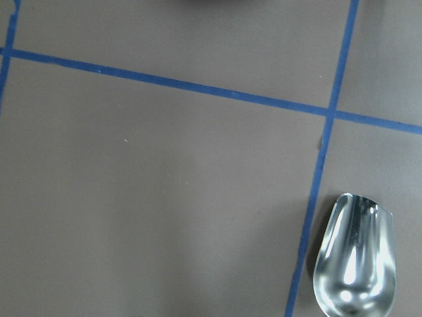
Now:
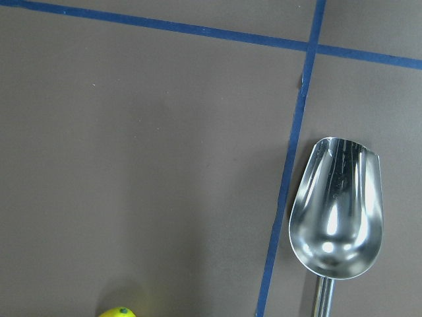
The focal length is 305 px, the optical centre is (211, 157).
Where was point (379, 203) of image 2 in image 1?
[392, 257]
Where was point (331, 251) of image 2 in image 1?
[349, 299]
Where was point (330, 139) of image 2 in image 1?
[348, 195]
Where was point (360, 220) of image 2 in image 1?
[375, 272]
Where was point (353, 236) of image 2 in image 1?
[369, 285]
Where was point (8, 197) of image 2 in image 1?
[33, 248]
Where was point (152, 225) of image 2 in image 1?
[179, 275]
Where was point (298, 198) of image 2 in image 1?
[321, 249]
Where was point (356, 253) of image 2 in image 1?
[372, 303]
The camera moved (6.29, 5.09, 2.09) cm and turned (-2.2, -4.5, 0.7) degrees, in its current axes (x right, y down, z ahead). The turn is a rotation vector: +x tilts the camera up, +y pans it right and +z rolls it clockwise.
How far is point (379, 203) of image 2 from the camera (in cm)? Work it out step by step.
Match in image 1: (392, 257)
Lens distortion: small
With the camera's turn undone = (392, 257) rotated by (2.2, 4.5, -0.7) degrees = (425, 247)
Parallax in x = 425 − 379 = 46 px
Pixels from centre = 425 − 211 = 214 px
Depth = (focal length × move right − pixels from centre × move ahead) ÷ parallax = (305 × 6.29 − 214 × 2.09) ÷ 46 = (1918.45 − 447.26) ÷ 46 = 1471.19 ÷ 46 = 32.0 cm
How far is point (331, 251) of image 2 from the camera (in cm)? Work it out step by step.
Match in image 1: (349, 299)
Lens distortion: small
With the camera's turn undone = (349, 299) rotated by (2.2, 4.5, -0.7) degrees = (378, 288)
Parallax in x = 378 − 331 = 47 px
Pixels from centre = 378 − 211 = 167 px
Depth = (focal length × move right − pixels from centre × move ahead) ÷ parallax = (305 × 6.29 − 167 × 2.09) ÷ 47 = (1918.45 − 349.03) ÷ 47 = 1569.42 ÷ 47 = 33.4 cm
